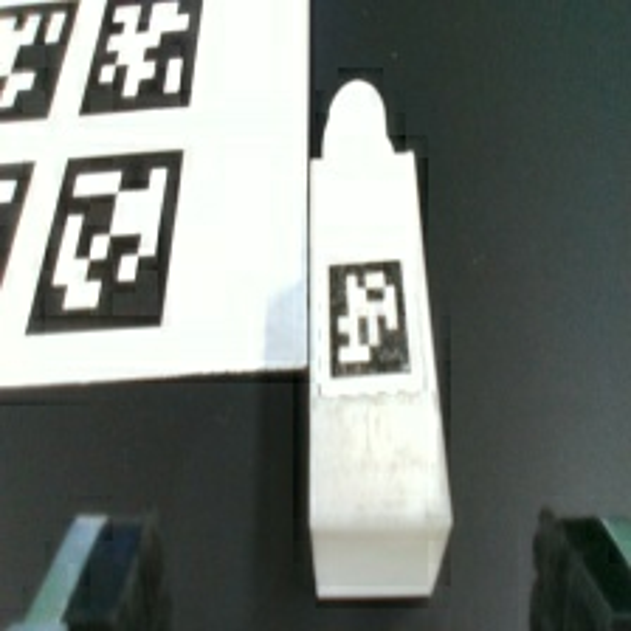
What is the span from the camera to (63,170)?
181 mm

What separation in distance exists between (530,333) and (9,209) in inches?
7.69

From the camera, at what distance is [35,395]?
0.485 ft

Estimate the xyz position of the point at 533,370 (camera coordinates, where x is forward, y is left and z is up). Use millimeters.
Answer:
(143, -68, -11)

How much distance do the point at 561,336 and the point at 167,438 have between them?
0.129 meters

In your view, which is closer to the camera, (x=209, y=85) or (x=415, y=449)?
(x=415, y=449)

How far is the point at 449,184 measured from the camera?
0.171 meters

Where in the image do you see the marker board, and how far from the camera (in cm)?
(114, 170), 18.0 cm

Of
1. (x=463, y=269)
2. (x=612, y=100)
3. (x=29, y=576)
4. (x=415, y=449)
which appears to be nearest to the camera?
(x=415, y=449)

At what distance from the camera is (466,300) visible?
0.502 ft

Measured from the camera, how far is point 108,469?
138 mm

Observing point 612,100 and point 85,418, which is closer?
point 85,418

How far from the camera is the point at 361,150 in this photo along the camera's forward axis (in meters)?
0.140

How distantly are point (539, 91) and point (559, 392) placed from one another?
81 millimetres

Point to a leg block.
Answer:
(373, 339)

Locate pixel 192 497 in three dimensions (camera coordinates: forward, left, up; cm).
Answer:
(13.4, 3.8, -3.2)

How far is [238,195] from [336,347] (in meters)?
0.074

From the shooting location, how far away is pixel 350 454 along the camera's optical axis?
0.105 meters

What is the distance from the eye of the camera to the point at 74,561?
7.4 centimetres
